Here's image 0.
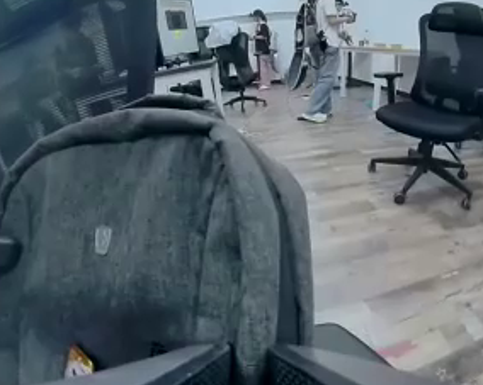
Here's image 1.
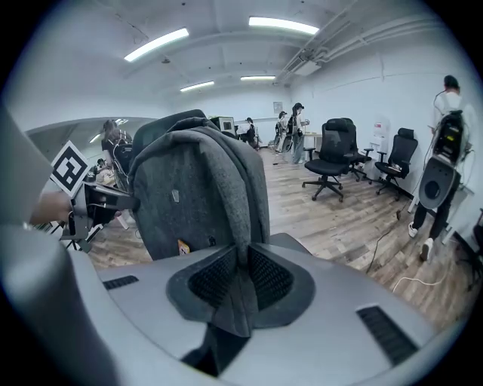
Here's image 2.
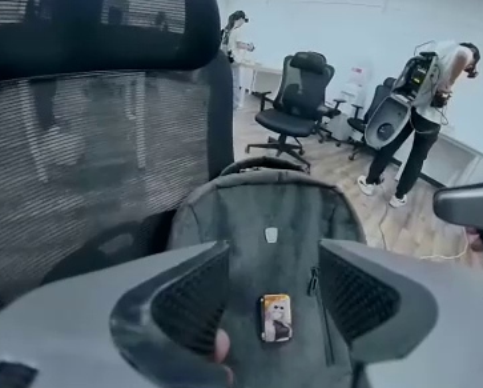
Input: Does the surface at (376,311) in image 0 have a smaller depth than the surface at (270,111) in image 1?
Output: Yep.
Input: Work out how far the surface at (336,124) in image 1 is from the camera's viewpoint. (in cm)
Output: 122.0
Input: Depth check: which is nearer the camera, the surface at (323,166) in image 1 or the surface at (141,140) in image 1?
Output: surface at (141,140) in image 1
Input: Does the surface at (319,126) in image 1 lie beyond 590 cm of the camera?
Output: Nope.
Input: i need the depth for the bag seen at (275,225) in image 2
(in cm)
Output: 31.2
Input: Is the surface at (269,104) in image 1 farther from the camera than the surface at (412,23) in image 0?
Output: Yep.
